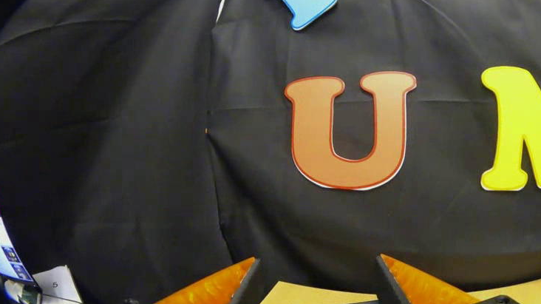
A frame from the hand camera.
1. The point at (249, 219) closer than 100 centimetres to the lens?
yes
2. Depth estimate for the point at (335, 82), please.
51 centimetres
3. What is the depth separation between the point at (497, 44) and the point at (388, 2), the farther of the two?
15 centimetres
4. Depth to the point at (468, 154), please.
33 centimetres
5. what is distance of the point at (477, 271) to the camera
31 centimetres
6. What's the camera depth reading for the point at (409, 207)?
41 centimetres
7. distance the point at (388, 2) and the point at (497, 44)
28 centimetres
